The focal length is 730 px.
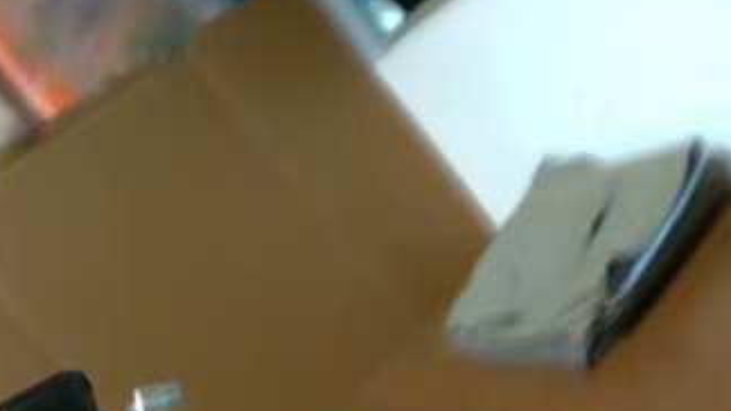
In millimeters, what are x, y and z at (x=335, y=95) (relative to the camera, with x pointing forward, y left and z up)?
(1138, 43, 170)

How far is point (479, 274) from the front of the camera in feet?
2.991

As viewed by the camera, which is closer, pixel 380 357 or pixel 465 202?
pixel 380 357

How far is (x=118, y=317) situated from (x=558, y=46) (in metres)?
0.656

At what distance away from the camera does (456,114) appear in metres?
1.044

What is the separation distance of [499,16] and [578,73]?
116 mm

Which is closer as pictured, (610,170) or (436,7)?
(610,170)

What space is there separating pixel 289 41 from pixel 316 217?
272 mm

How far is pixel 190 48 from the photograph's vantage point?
1.073 meters

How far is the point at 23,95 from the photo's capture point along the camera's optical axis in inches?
40.87

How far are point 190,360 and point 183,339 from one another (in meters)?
0.028

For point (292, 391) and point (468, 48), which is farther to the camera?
point (292, 391)

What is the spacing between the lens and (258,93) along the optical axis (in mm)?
1097

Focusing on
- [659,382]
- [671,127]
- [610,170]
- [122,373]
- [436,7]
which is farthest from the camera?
[122,373]

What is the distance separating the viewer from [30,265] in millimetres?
979

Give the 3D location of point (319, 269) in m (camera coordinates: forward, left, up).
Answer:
(1.091, 0.063, -0.092)

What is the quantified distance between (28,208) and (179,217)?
18.3 centimetres

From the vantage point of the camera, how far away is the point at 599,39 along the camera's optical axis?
754 mm

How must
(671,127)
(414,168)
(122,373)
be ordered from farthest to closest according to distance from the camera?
(414,168)
(122,373)
(671,127)

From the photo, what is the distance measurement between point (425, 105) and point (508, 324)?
1.343ft

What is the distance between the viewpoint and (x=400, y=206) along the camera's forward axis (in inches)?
45.33

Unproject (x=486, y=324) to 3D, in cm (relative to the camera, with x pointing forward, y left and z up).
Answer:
(83.3, -13.9, -13.4)

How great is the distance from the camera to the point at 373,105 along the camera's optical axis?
3.801ft
